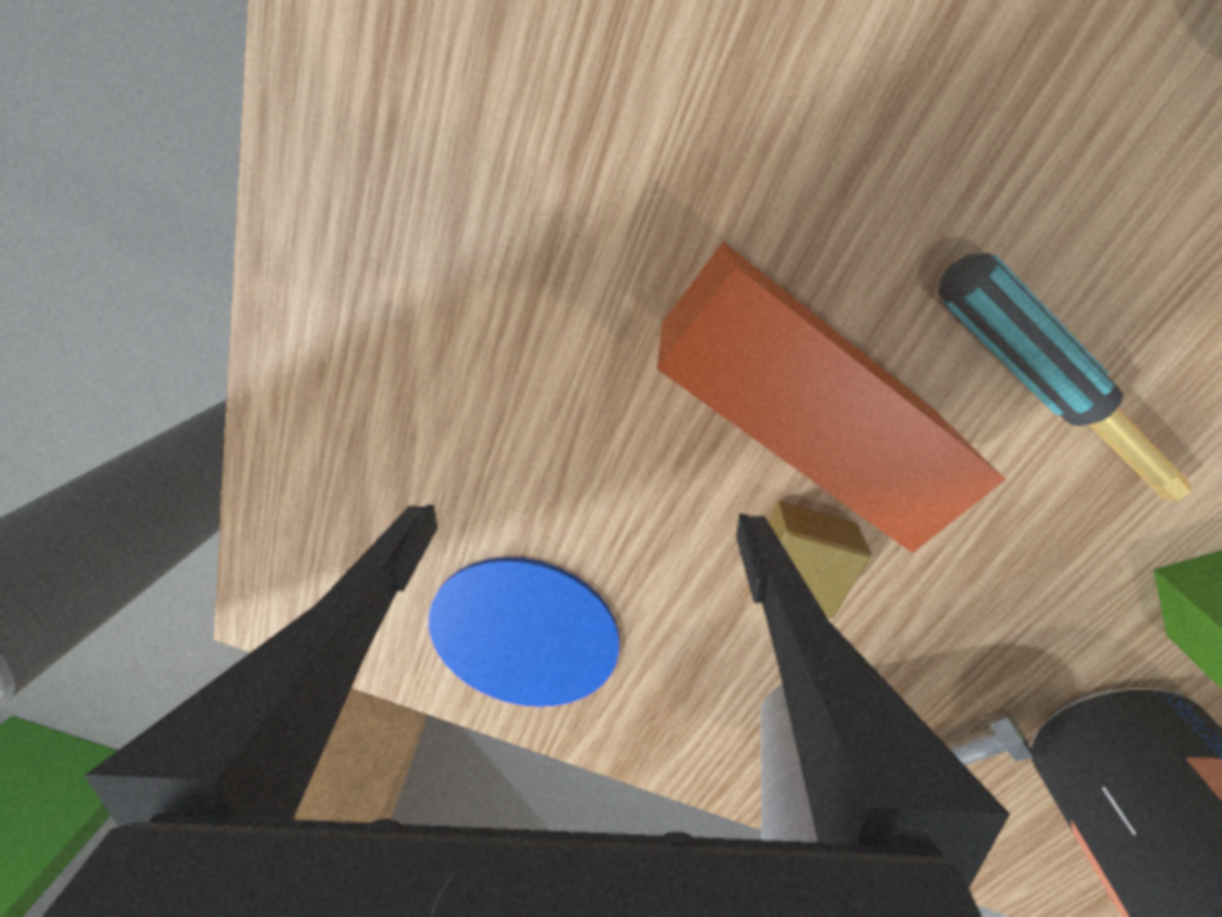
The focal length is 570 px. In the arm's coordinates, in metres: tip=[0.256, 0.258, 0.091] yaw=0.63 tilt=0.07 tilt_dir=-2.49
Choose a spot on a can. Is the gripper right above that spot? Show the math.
Can: pixel (1141, 795)
Where the gripper would land: (617, 398)
Gap right in the image ≈ 0.212 m
Gap up in the image ≈ -0.136 m
Image right, in the arm's axes = (cos(yaw), sin(yaw)) = (cos(0.63), sin(0.63)) = (0.808, 0.589)
Image up, in the arm's axes = (-sin(yaw), cos(yaw)) = (-0.589, 0.808)
Move = gap right * image right + gap up * image up = 0.212 * (0.808, 0.589) + (-0.136) * (-0.589, 0.808) = (0.251, 0.015) m
Target = tip + move = (0.256, 0.258) + (0.251, 0.015) = (0.507, 0.273) m
Distance to move = sqrt(0.251^2 + 0.015^2) = 0.251 m
Lined up (within 0.02 m)? 0.251 >= 0.02, so no
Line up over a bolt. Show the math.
Bolt: pixel (992, 741)
Where the gripper would land: (617, 398)
Gap right in the image ≈ 0.178 m
Gap up in the image ≈ -0.156 m
Image right, in the arm's axes = (cos(yaw), sin(yaw)) = (cos(0.63), sin(0.63)) = (0.808, 0.589)
Image up, in the arm's axes = (-sin(yaw), cos(yaw)) = (-0.589, 0.808)
Move = gap right * image right + gap up * image up = 0.178 * (0.808, 0.589) + (-0.156) * (-0.589, 0.808) = (0.236, -0.021) m
Target = tip + move = (0.256, 0.258) + (0.236, -0.021) = (0.492, 0.237) m
Distance to move = sqrt(0.236^2 + (-0.021)^2) = 0.237 m
Lined up before moving (within 0.02 m)? 0.237 >= 0.02, so no
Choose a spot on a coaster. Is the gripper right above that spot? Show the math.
Coaster: pixel (525, 632)
Where the gripper would land: (617, 398)
Gap right in the image ≈ -0.042 m
Gap up in the image ≈ -0.123 m
Image right, in the arm's axes = (cos(yaw), sin(yaw)) = (cos(0.63), sin(0.63)) = (0.808, 0.589)
Image up, in the arm's axes = (-sin(yaw), cos(yaw)) = (-0.589, 0.808)
Move = gap right * image right + gap up * image up = -0.042 * (0.808, 0.589) + (-0.123) * (-0.589, 0.808) = (0.039, -0.124) m
Target = tip + move = (0.256, 0.258) + (0.039, -0.124) = (0.295, 0.134) m
Distance to move = sqrt(0.039^2 + (-0.124)^2) = 0.130 m
Lined up (within 0.02 m)? 0.130 >= 0.02, so no
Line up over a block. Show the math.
Block: pixel (818, 403)
Where the gripper would land: (617, 398)
Gap right in the image ≈ 0.061 m
Gap up in the image ≈ 0.022 m
Image right, in the arm's axes = (cos(yaw), sin(yaw)) = (cos(0.63), sin(0.63)) = (0.808, 0.589)
Image up, in the arm's axes = (-sin(yaw), cos(yaw)) = (-0.589, 0.808)
Move = gap right * image right + gap up * image up = 0.061 * (0.808, 0.589) + 0.022 * (-0.589, 0.808) = (0.036, 0.054) m
Target = tip + move = (0.256, 0.258) + (0.036, 0.054) = (0.292, 0.312) m
Distance to move = sqrt(0.036^2 + 0.054^2) = 0.065 m
Lined up before moving (within 0.02 m)? 0.065 >= 0.02, so no
